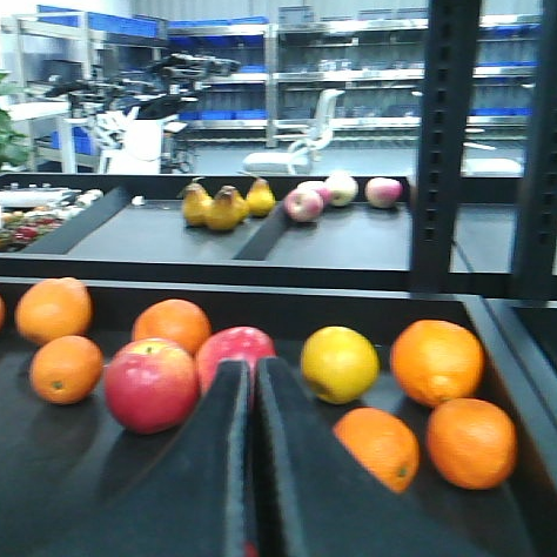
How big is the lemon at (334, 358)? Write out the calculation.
Real size ≈ 8.0 cm
Endpoints: (313, 334), (363, 392)
Apparent size = √((363 - 313)² + (392 - 334)²) = 77 px
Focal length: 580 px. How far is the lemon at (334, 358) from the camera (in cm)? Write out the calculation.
Distance = focal length × real size / apparent size = 580 × 8.0 / 77 = 60.3 cm
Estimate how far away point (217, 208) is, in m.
1.27
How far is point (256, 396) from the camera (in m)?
0.10
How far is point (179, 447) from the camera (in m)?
0.08
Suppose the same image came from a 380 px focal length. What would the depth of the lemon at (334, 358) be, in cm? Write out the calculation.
Distance = focal length × real size / apparent size = 380 × 8.0 / 77 = 39.5 cm
